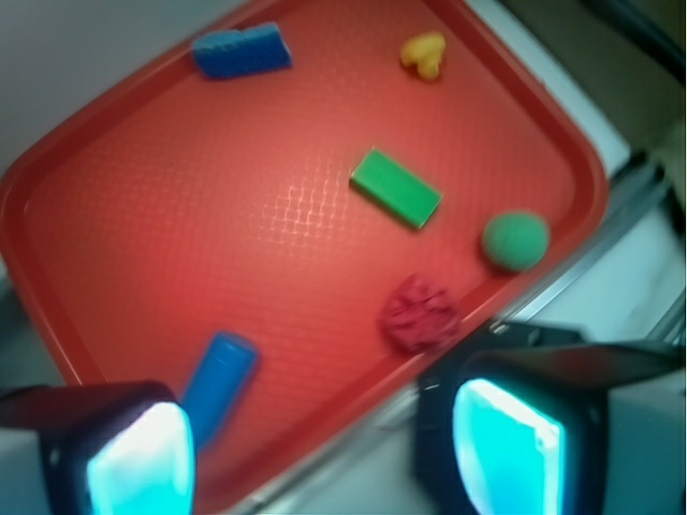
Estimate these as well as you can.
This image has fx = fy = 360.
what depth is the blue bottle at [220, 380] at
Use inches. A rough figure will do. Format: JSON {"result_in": 10}
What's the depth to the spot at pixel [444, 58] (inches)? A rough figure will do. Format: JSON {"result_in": 12}
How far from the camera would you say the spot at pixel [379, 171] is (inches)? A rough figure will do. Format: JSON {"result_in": 11}
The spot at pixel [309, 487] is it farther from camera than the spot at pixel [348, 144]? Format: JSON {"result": false}
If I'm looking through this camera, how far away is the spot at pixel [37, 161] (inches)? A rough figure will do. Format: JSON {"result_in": 11}
